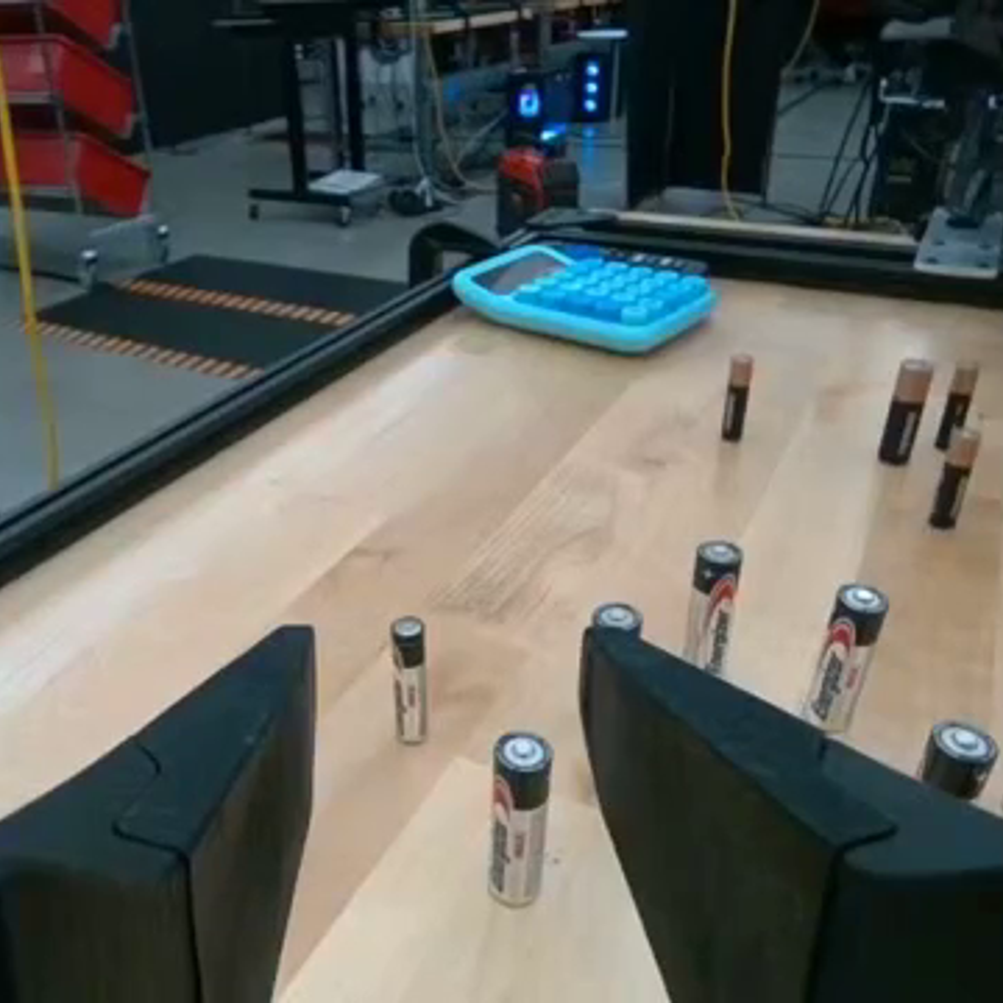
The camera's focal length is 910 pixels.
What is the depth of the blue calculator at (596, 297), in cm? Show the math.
True size ~ 17.1 cm
Opposite edges: (455, 278), (709, 313)
Size in the image = sqrt((709 - 455)**2 + (313 - 278)**2) = 256 px
Distance from the camera = focal length * true size / size in the image = 910 * 17.1 / 256 = 60.8 cm
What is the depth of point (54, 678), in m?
0.33
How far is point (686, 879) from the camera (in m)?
0.08
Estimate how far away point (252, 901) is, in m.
0.07
